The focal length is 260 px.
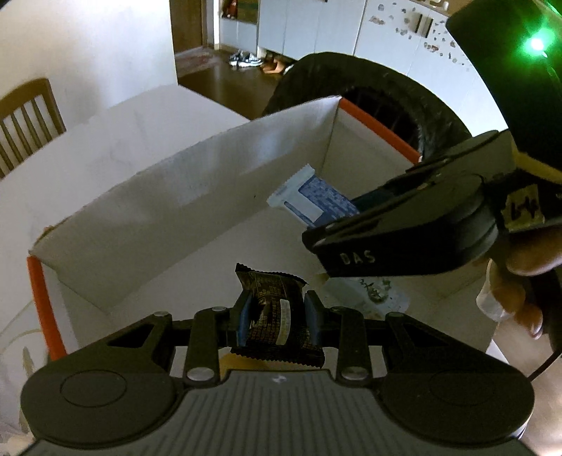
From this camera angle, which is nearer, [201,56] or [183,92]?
[183,92]

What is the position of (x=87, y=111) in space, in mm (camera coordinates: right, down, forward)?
(-787, -507, 792)

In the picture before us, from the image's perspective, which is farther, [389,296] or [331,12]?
[331,12]

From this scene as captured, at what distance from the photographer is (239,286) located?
225mm

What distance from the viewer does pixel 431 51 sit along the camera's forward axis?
3.518ft

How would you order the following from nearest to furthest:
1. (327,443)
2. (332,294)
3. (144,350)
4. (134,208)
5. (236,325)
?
(327,443) → (144,350) → (236,325) → (134,208) → (332,294)

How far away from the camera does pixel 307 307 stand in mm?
128

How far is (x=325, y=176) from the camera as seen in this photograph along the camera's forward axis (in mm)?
292

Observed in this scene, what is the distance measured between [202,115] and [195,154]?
0.797ft

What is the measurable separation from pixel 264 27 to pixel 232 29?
1.622 feet

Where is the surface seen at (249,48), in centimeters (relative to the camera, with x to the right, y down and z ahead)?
(-27.9, -181.0, 209.1)

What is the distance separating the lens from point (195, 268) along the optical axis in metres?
0.229

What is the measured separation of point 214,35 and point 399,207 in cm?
306.1

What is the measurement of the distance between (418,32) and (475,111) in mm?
580

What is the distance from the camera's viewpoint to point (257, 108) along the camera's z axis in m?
1.712

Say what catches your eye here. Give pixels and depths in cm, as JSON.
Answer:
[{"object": "dark bar", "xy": [272, 309], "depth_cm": 13.2}]

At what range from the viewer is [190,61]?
2.113m

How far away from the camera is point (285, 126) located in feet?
0.663
